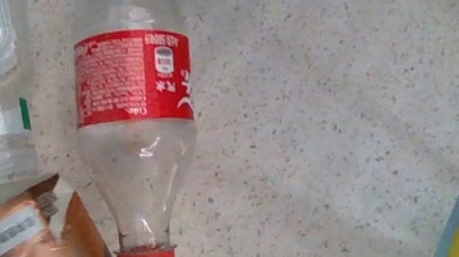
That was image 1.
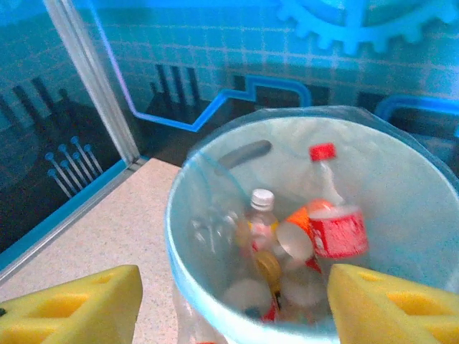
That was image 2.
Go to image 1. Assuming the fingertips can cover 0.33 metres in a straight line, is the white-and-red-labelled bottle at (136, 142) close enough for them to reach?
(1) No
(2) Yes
2
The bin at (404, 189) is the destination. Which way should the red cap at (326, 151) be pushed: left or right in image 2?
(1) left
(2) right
2
